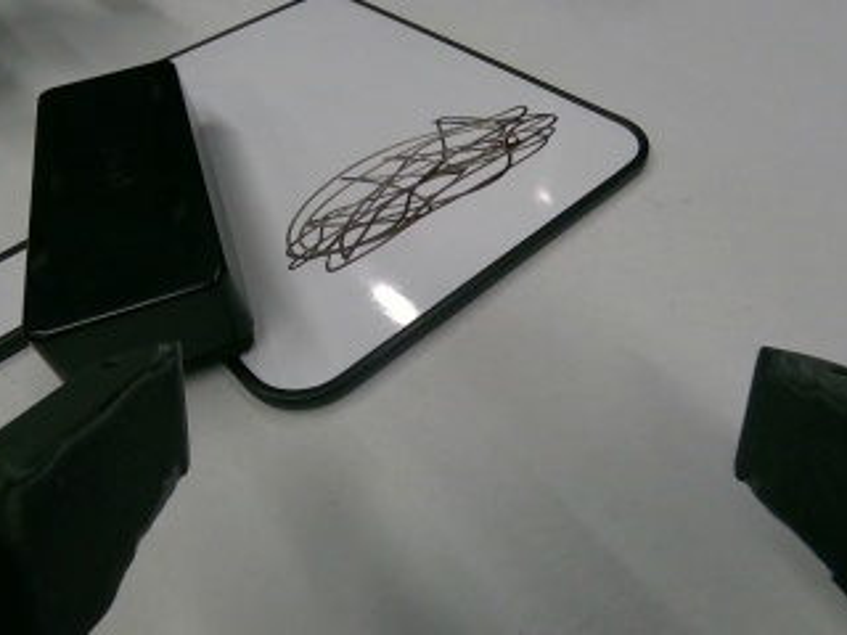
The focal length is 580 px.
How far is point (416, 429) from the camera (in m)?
0.15
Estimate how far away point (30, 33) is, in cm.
31.9
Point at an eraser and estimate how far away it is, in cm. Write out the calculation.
Pixel: (120, 199)
Edge pixels: (26, 252), (213, 203)
Apparent size = sqrt((213 - 26)^2 + (252 - 203)^2) = 193 px
Physical size: about 5.0 cm
Distance = focal length * physical size / apparent size = 580 * 5.0 / 193 = 15.0 cm
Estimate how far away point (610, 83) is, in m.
0.23
